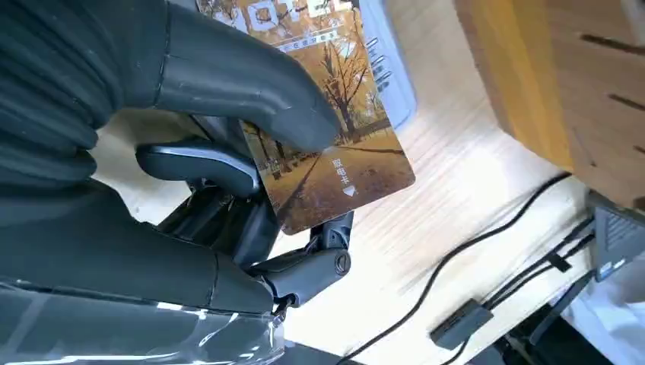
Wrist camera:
Q: What's the distance to pixel <591, 63> from the camera position?
A: 16.2 cm.
